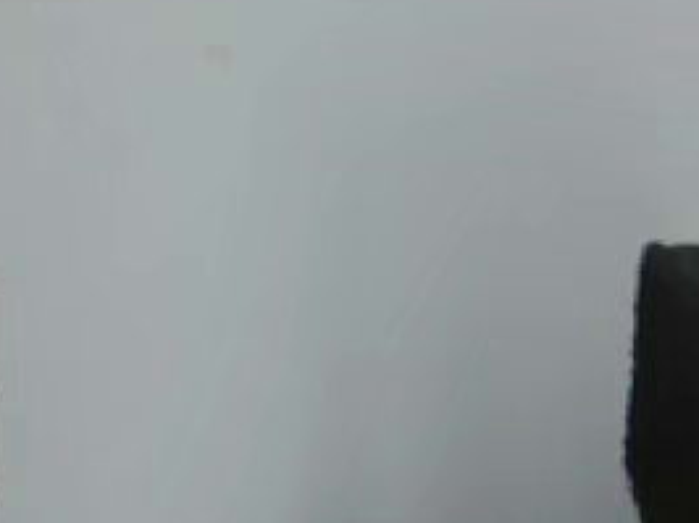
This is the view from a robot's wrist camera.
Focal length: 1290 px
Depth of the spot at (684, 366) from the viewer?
107mm.
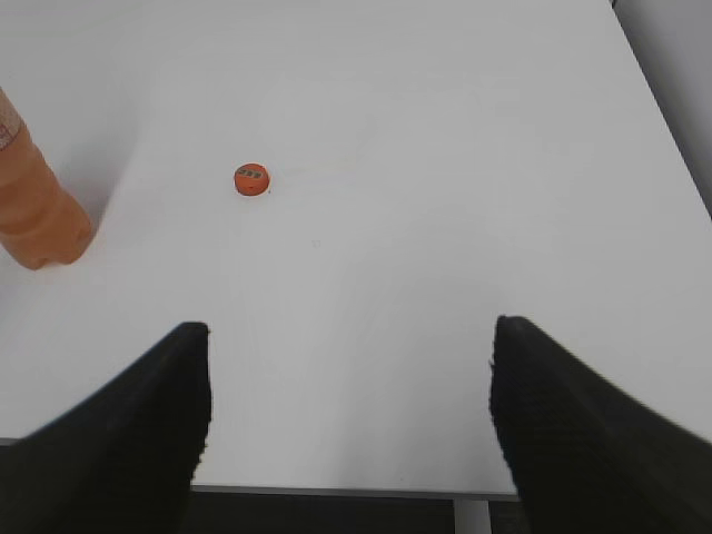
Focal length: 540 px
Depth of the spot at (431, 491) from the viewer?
331mm.
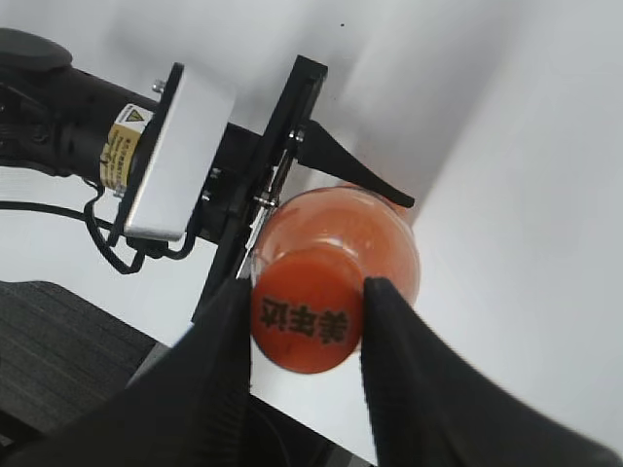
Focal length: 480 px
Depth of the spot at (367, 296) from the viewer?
107mm.
